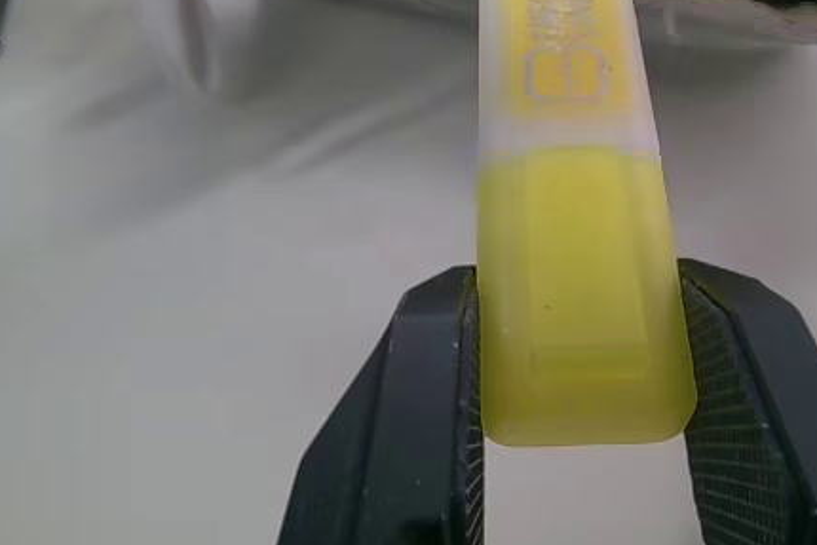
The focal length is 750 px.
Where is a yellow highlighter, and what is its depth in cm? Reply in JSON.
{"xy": [561, 171], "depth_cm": 9.8}
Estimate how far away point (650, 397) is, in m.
0.082
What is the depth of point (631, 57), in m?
0.111
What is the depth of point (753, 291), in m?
0.080
